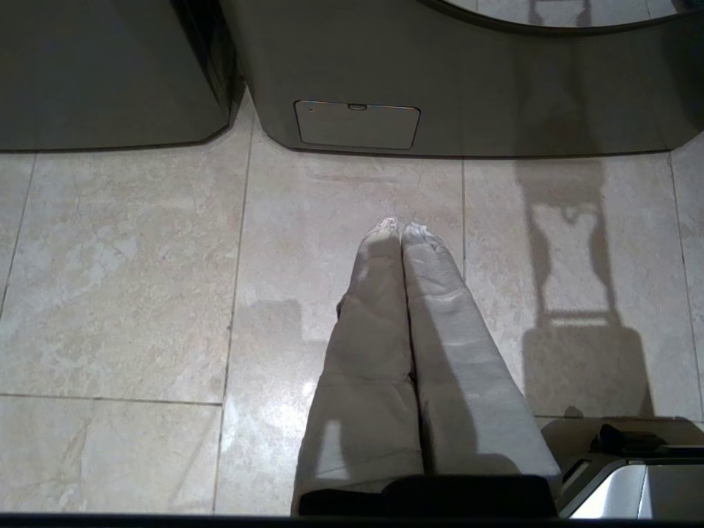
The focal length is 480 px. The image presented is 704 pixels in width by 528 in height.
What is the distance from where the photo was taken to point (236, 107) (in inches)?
30.37

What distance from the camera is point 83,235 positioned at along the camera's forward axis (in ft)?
2.37

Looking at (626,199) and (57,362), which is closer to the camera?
(57,362)

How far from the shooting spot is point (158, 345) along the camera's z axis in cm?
68.3

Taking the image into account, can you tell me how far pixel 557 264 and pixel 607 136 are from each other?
193 mm

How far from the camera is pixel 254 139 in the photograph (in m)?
0.76

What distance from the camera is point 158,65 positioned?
56.1 cm

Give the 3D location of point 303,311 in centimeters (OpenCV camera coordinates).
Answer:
(-7.1, 6.7, 69.6)

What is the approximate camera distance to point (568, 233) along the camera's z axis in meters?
0.72

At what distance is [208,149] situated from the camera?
0.76 meters

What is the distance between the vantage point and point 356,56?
518 millimetres

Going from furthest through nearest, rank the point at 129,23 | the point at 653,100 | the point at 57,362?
the point at 57,362 → the point at 653,100 → the point at 129,23

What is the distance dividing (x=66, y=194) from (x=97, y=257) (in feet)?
0.38

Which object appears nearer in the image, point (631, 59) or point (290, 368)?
point (631, 59)

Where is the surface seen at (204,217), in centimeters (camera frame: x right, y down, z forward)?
(-22.4, -7.1, 73.0)

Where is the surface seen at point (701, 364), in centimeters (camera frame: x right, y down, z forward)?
(49.5, 14.2, 67.3)

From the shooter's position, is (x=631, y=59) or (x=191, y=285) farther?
(x=191, y=285)

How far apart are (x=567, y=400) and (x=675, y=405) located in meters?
0.15

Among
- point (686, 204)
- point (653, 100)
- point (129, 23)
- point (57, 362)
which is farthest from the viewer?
point (686, 204)

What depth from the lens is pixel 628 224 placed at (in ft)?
2.38

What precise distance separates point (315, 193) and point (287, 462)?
388mm

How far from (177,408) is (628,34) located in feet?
2.27

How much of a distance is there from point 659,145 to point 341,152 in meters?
0.48
